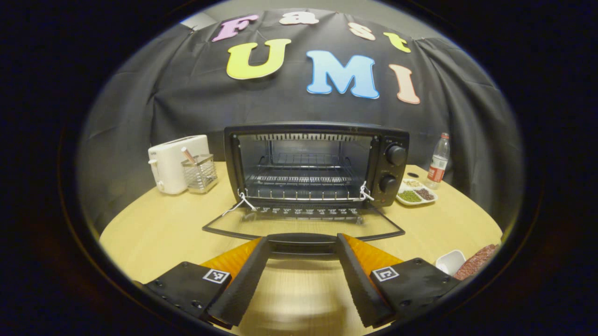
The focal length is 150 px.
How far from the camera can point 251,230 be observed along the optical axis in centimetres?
24.9

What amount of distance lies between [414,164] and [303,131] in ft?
2.598

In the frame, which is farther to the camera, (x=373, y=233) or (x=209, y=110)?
(x=209, y=110)

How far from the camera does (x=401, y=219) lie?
26.4cm

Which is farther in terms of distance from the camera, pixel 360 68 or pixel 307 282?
pixel 360 68

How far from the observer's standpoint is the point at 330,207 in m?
0.299

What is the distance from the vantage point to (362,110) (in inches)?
23.98

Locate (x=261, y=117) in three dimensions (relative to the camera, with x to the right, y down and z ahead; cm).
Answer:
(-16.8, -27.2, 60.4)

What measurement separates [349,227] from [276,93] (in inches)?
25.15

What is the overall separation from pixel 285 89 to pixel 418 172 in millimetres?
754

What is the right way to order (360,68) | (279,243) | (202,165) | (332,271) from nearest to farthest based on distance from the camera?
(279,243) < (332,271) < (202,165) < (360,68)

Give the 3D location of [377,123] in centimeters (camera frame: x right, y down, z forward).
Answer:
(38.4, -26.6, 62.5)

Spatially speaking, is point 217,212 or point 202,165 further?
point 202,165

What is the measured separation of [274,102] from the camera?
58.8cm

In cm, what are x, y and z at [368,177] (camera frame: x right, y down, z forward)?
(13.2, 1.2, 26.2)

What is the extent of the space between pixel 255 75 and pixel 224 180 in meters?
0.542

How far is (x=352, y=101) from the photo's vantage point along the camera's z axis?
1.955 ft

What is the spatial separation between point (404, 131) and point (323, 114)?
457mm

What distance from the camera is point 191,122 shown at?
564 mm

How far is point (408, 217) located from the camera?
0.266 meters

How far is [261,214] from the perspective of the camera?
0.298m

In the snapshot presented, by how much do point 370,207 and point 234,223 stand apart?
285mm

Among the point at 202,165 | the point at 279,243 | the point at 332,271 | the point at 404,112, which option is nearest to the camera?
the point at 279,243
